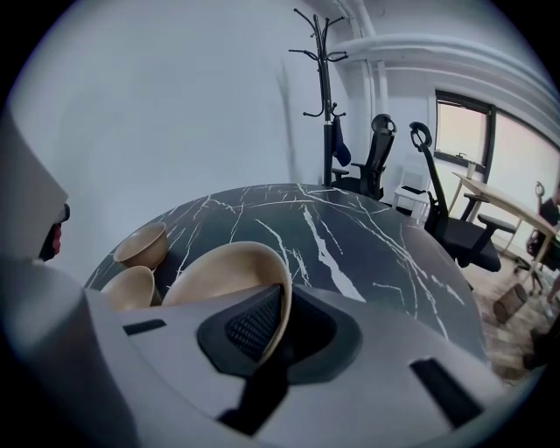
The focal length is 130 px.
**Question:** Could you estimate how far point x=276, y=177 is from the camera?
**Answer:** Approximately 35.9 inches.

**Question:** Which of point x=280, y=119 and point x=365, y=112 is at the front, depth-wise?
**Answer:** Point x=280, y=119.

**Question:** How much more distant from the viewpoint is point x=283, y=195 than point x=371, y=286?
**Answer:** Approximately 10.8 inches.

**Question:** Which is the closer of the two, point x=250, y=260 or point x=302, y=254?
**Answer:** Point x=250, y=260.

